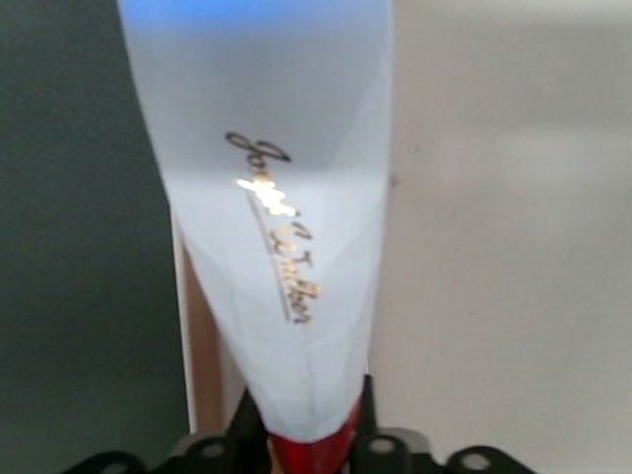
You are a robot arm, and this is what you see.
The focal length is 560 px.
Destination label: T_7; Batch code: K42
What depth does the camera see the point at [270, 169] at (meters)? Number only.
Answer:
0.081
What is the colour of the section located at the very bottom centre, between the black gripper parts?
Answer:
Red
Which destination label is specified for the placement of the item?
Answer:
The specified destination label is T_7.
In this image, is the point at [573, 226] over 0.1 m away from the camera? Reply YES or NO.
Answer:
YES
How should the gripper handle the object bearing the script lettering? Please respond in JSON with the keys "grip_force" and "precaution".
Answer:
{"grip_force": "gentle but secure", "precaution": "Avoid scraping the lettering or squeezing the object too firmly."}
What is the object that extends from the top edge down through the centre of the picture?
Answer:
It is a smooth, tapering object with metallic cursive lettering on its surface.
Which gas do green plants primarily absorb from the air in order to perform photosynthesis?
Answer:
Green plants primarily absorb carbon dioxide from the air to perform photosynthesis.
